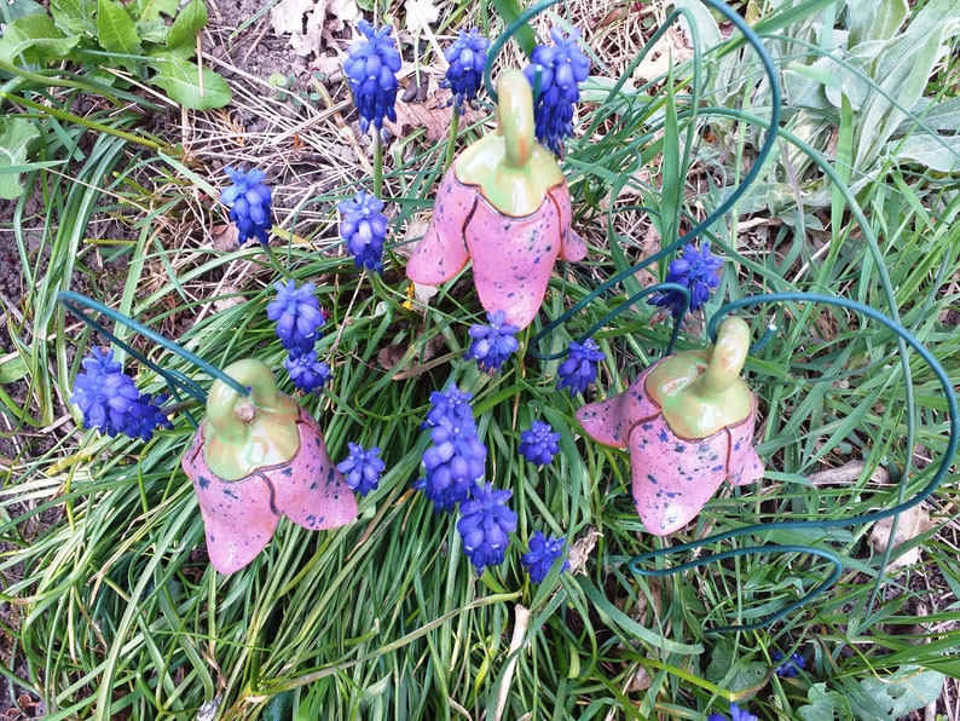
Question: Let me know the depth of the green glazed flower top at (510, 154).
Answer: ~307 millimetres

Question: Let me know the depth of the spot at (381, 90).
Answer: ~364 millimetres

Question: Let me know the depth of the blue flower spike at (451, 450).
Answer: ~324 millimetres

Question: Let me know the depth of the spot at (270, 495).
Answer: ~325 millimetres

